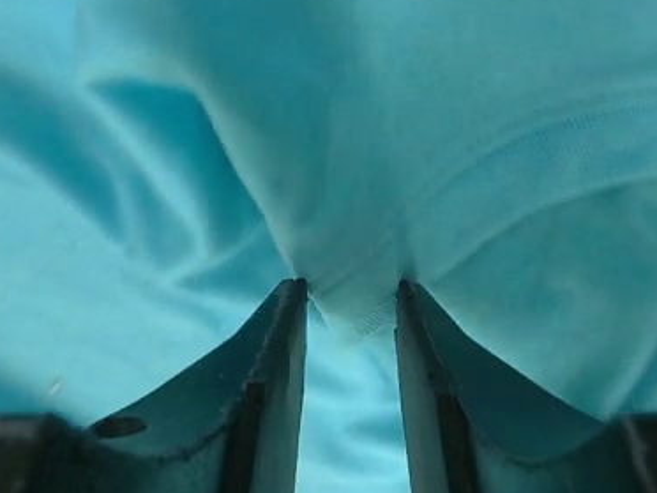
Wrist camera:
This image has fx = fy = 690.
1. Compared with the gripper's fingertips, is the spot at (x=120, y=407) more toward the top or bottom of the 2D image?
Bottom.
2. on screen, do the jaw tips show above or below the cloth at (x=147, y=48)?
Below.
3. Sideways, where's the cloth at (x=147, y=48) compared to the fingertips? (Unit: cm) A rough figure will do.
4 centimeters to the left.
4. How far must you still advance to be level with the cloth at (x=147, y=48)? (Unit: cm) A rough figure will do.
3 centimeters.
